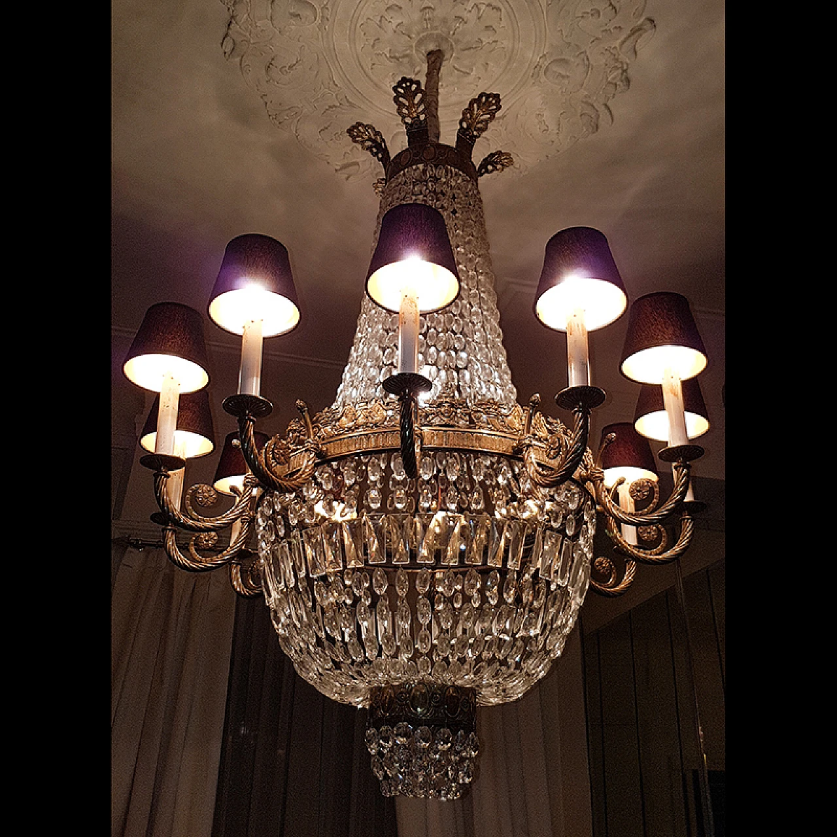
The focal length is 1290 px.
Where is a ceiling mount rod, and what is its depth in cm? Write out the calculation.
Pixel: (433, 92)
Opposite edges: (431, 141), (433, 50)
Apparent size = √((433 − 431)² + (141 − 50)²) = 91 px
Physical size ≈ 14.2 cm
Depth = focal length × physical size / apparent size = 1290 × 14.2 / 91 = 201.3 cm
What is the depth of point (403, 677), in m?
1.644
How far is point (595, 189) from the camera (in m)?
2.319
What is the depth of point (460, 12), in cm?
191.6
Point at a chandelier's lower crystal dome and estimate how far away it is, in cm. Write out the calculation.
Pixel: (425, 574)
Opposite edges: (267, 579), (588, 569)
Apparent size = √((588 − 267)² + (579 − 569)²) = 321 px
Physical size ≈ 41.5 cm
Depth = focal length × physical size / apparent size = 1290 × 41.5 / 321 = 166.8 cm
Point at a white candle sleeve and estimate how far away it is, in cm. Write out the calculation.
Pixel: (167, 416)
Opposite edges: (163, 453), (170, 374)
Apparent size = √((170 − 163)² + (453 − 374)²) = 79 px
Physical size ≈ 10.6 cm
Depth = focal length × physical size / apparent size = 1290 × 10.6 / 79 = 173.1 cm
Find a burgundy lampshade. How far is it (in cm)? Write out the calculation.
Pixel: (412, 259)
Opposite edges: (412, 203), (419, 310)
Apparent size = √((419 − 412)² + (310 − 203)²) = 107 px
Physical size ≈ 13.3 cm
Depth = focal length × physical size / apparent size = 1290 × 13.3 / 107 = 160.3 cm
